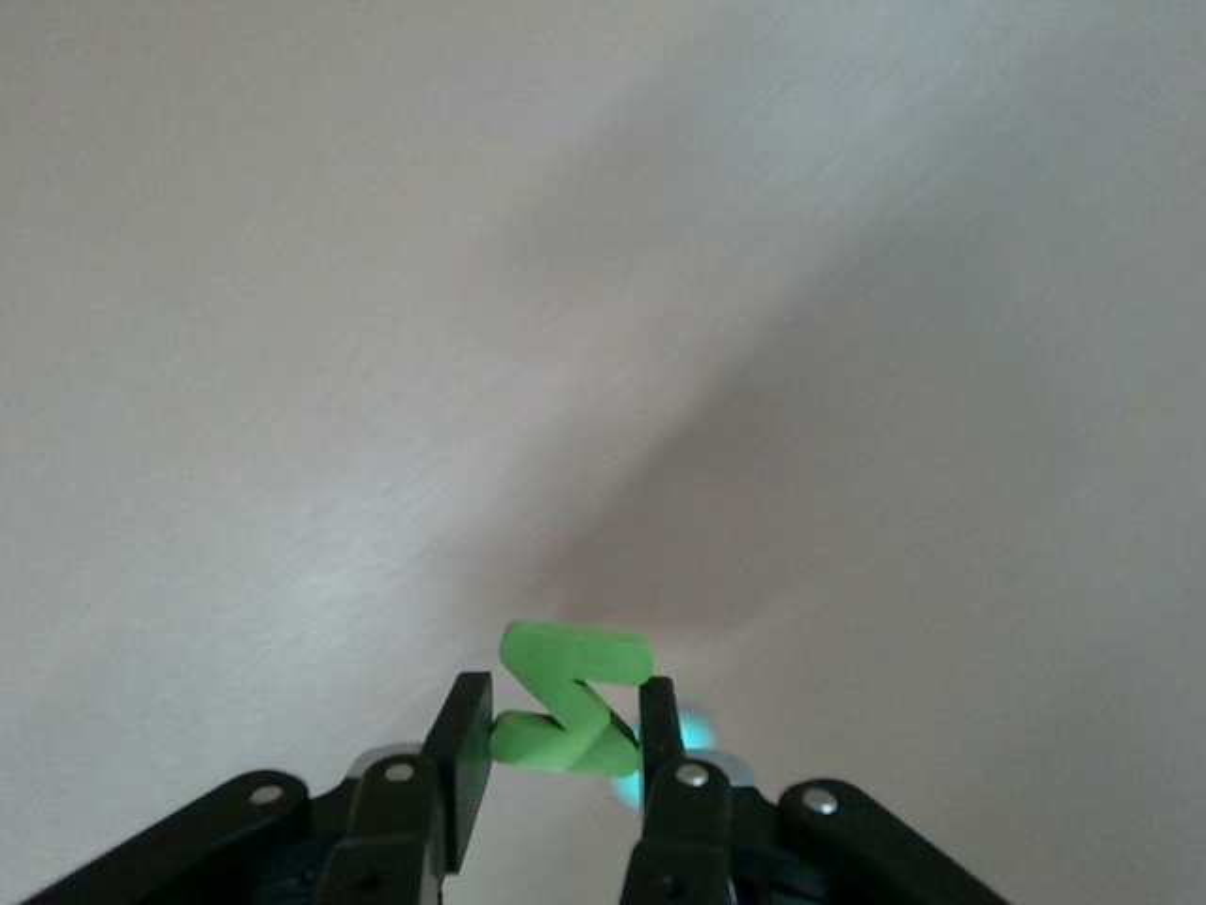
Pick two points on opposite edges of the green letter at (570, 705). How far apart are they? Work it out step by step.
Physical size ≈ 3.1 cm
Edge pixels: (562, 772), (580, 626)
Apparent size = √((580 - 562)² + (772 - 626)²) = 147 px
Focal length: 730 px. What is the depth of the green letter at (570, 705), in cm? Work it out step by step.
Depth = focal length · physical size / apparent size = 730 · 3.1 / 147 = 15.4 cm
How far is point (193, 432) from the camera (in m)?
0.187
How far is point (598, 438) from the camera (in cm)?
18.8
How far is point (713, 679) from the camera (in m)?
0.194
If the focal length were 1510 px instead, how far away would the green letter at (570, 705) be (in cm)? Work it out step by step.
Depth = focal length · physical size / apparent size = 1510 · 3.1 / 147 = 31.8 cm
